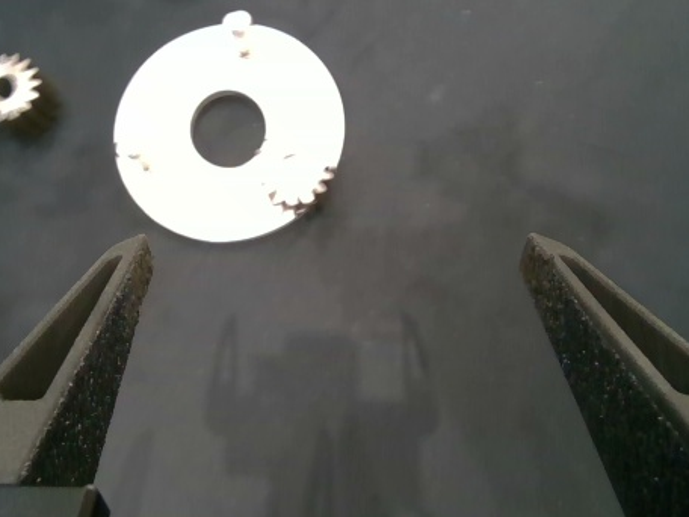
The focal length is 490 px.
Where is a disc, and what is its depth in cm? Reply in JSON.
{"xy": [228, 129], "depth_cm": 30.5}
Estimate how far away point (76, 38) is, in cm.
32.1
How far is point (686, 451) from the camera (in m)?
0.071
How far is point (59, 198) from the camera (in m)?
0.307
